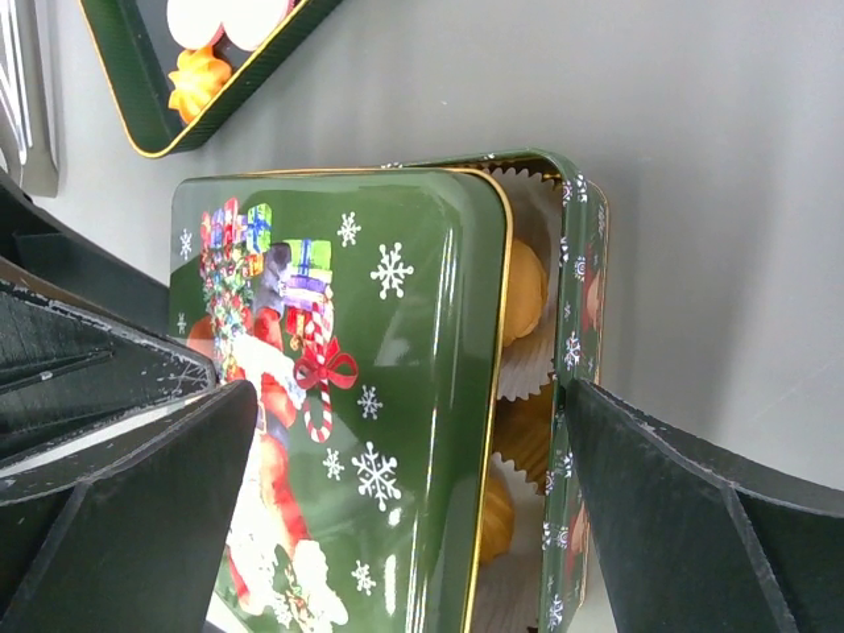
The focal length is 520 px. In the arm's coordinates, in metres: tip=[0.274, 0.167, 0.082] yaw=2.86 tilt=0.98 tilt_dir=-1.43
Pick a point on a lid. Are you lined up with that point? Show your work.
Lid: pixel (410, 331)
Where the gripper would land if it went straight down: (408, 390)
Offset right in the image ≈ 0.012 m
Offset up in the image ≈ 0.018 m
Image right, in the arm's axes = (cos(yaw), sin(yaw)) = (cos(2.86), sin(2.86)) = (-0.961, 0.278)
Image up, in the arm's axes = (-sin(yaw), cos(yaw)) = (-0.278, -0.961)
Move = offset right × image right + offset up × image up = 0.012 × (-0.961, 0.278) + 0.018 × (-0.278, -0.961) = (-0.017, -0.014) m
New position = tip + move = (0.274, 0.167) + (-0.017, -0.014) = (0.257, 0.153) m
Distance to move = √((-0.017)² + (-0.014)²) = 0.022 m
Lined up (within 0.02 m)? 0.022 ≥ 0.02, so no
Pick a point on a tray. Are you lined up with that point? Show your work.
Tray: pixel (133, 92)
Where the gripper would land if it went straight down: (408, 390)
Offset right in the image ≈ -0.222 m
Offset up in the image ≈ 0.150 m
Image right, in the arm's axes = (cos(yaw), sin(yaw)) = (cos(2.86), sin(2.86)) = (-0.961, 0.278)
Image up, in the arm's axes = (-sin(yaw), cos(yaw)) = (-0.278, -0.961)
Move = offset right × image right + offset up × image up = -0.222 × (-0.961, 0.278) + 0.150 × (-0.278, -0.961) = (0.172, -0.206) m
New position = tip + move = (0.274, 0.167) + (0.172, -0.206) = (0.446, -0.039) m
Distance to move = √(0.172² + (-0.206)²) = 0.268 m
Lined up (within 0.02 m)? 0.268 ≥ 0.02, so no
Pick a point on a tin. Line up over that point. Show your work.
Tin: pixel (574, 331)
Where the gripper would land if it went straight down: (408, 390)
Offset right in the image ≈ 0.045 m
Offset up in the image ≈ 0.018 m
Image right, in the arm's axes = (cos(yaw), sin(yaw)) = (cos(2.86), sin(2.86)) = (-0.961, 0.278)
Image up, in the arm's axes = (-sin(yaw), cos(yaw)) = (-0.278, -0.961)
Move = offset right × image right + offset up × image up = 0.045 × (-0.961, 0.278) + 0.018 × (-0.278, -0.961) = (-0.048, -0.005) m
New position = tip + move = (0.274, 0.167) + (-0.048, -0.005) = (0.226, 0.162) m
Distance to move = √((-0.048)² + (-0.005)²) = 0.048 m
Lined up already (within 0.02 m)? 0.048 ≥ 0.02, so no
